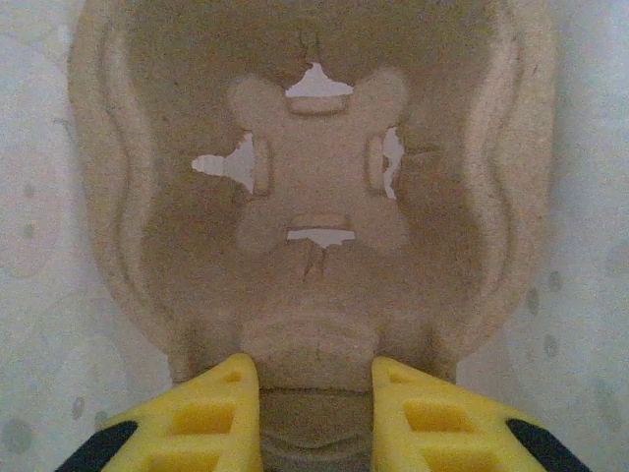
<question>Which is the more distant of the pulp carrier seen at (314, 202) and pixel (169, 291)?
A) pixel (169, 291)
B) the pulp carrier seen at (314, 202)</question>
<answer>B) the pulp carrier seen at (314, 202)</answer>
<question>When you look at this photo, can you tell me which of the two, pixel (142, 34) or pixel (145, 444), is positioned farther away from the camera that took it?
A) pixel (142, 34)
B) pixel (145, 444)</question>
<answer>A) pixel (142, 34)</answer>
<question>How far apart, point to point, are pixel (416, 146) and the pulp carrier seen at (314, 202)?
A) 7.2 cm
B) 3.6 cm</question>
<answer>B) 3.6 cm</answer>
<question>Note to self: check how much farther pixel (323, 180) is from the camera than pixel (468, 289).
A) 6.4 cm
B) 22.6 cm
C) 3.4 cm
D) 12.0 cm</question>
<answer>C) 3.4 cm</answer>
<question>Give me the depth of pixel (448, 195).
A) 2.9 cm
B) 5.2 cm
C) 1.6 cm
D) 9.3 cm</question>
<answer>D) 9.3 cm</answer>
<question>What depth would a depth sensor at the camera report for pixel (416, 146)?
A) 10.7 cm
B) 20.4 cm
C) 5.6 cm</question>
<answer>A) 10.7 cm</answer>
